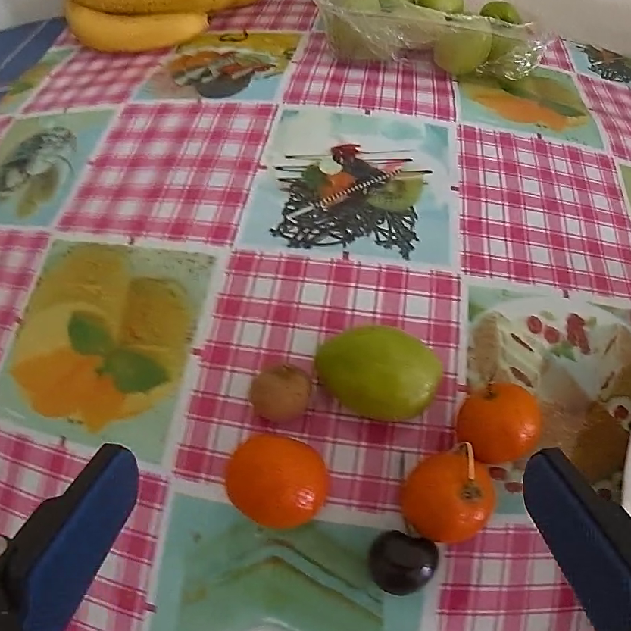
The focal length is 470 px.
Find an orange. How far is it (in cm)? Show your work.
Pixel: (274, 473)
Endpoints: (226, 468), (327, 495)
Span in the image = √((327 - 226)² + (495 - 468)²) = 105 px
Real span ≈ 3.9 cm
Distance from the camera = focal length · real span / span in the image = 470 · 3.9 / 105 = 17.5 cm
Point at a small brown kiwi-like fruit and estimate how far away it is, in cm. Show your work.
Pixel: (279, 395)
Endpoints: (250, 385), (308, 398)
Span in the image = √((308 - 250)² + (398 - 385)²) = 59 px
Real span ≈ 2.5 cm
Distance from the camera = focal length · real span / span in the image = 470 · 2.5 / 59 = 19.9 cm
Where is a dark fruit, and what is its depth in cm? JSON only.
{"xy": [401, 559], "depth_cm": 15.9}
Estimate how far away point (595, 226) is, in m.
0.255
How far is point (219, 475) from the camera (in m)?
0.191
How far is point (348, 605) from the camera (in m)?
0.164
